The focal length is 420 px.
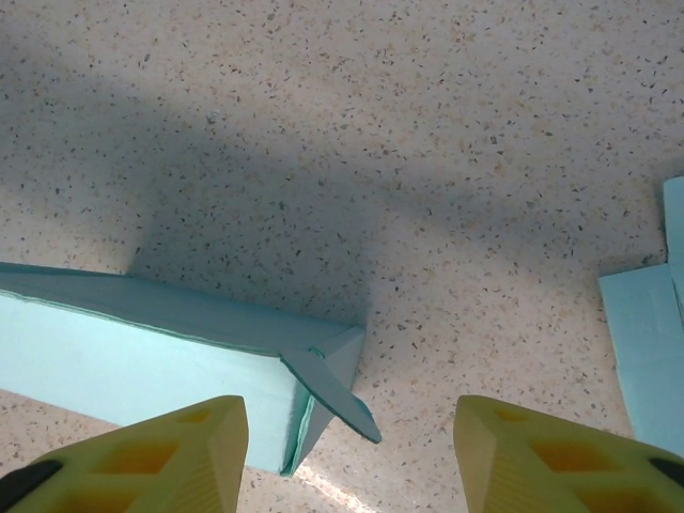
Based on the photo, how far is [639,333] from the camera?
20.2cm

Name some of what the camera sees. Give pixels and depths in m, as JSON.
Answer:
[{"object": "box", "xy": [139, 352], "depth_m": 0.139}]

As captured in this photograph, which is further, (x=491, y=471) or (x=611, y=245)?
(x=611, y=245)

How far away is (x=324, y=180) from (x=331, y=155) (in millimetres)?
15

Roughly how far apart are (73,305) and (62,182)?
17.2 cm

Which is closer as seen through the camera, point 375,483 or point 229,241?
point 375,483

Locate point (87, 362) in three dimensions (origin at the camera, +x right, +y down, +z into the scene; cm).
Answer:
(-8.9, 3.5, 14.4)

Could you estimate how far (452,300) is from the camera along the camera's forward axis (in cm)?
22.5

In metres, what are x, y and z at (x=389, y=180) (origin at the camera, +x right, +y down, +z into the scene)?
(0.026, -0.045, 0.235)

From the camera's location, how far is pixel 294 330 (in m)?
0.185

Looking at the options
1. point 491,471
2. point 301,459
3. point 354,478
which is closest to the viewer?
point 491,471

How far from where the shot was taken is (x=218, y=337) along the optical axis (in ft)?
0.461

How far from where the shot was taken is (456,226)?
0.227m

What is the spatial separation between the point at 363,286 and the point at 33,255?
0.723ft

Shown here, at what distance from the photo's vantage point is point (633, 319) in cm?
20.2

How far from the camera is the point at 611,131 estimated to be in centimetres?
21.7

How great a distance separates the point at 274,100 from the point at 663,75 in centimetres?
21.0

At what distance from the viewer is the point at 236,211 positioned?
250 millimetres
